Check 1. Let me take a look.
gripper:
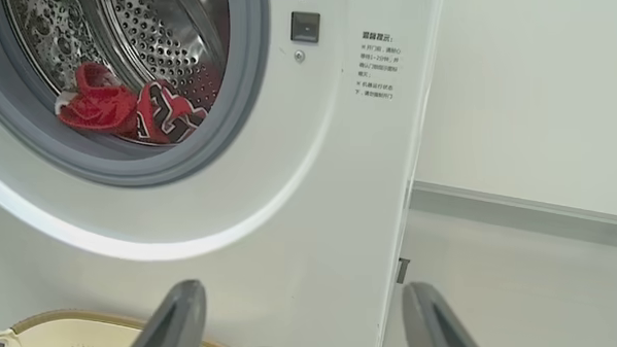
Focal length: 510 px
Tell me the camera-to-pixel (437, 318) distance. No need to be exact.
Looking through the camera, pixel (437, 318) is about 89mm away.
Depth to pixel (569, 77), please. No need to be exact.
From the viewpoint of this photo, pixel (569, 77) is 898mm away.
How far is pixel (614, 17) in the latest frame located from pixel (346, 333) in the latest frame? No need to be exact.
From pixel (614, 17) in the latest frame to pixel (346, 333) in the latest frame it is 688mm.
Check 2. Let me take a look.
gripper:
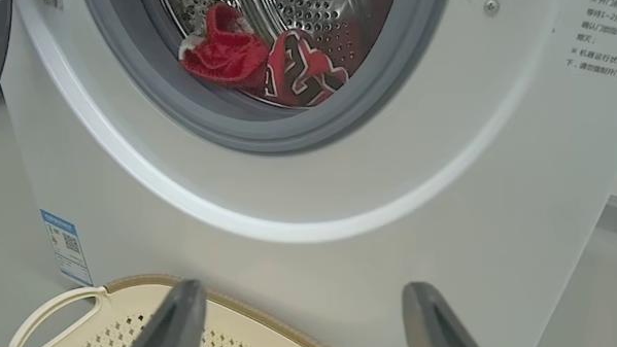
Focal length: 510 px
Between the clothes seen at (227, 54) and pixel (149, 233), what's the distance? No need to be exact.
Going straight from the clothes seen at (227, 54) to pixel (149, 233) covers 194mm.
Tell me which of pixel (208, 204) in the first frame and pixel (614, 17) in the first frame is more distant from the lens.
Depth comparison of pixel (208, 204) in the first frame and pixel (614, 17) in the first frame: the farther is pixel (614, 17) in the first frame.
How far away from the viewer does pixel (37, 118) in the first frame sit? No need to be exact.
From the lens, pixel (37, 118) in the first frame is about 505mm away.
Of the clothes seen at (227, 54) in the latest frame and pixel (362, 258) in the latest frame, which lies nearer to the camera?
Of the clothes seen at (227, 54) in the latest frame and pixel (362, 258) in the latest frame, the shallower in depth is pixel (362, 258) in the latest frame.
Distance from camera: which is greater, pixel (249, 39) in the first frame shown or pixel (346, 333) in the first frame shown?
Comparing how far pixel (249, 39) in the first frame shown and pixel (346, 333) in the first frame shown are from the camera, the farther is pixel (346, 333) in the first frame shown.
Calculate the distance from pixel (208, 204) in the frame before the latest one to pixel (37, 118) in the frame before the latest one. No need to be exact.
The 3D distance between pixel (208, 204) in the frame before the latest one and pixel (37, 118) in the frame before the latest one comes to 197mm.
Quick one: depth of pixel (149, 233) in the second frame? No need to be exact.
Pixel (149, 233) in the second frame is at a depth of 518mm.
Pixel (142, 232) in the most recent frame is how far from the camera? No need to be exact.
The distance between the lens and pixel (142, 232) in the most recent frame is 524mm.
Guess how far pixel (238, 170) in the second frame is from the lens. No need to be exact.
Looking through the camera, pixel (238, 170) in the second frame is about 448mm away.
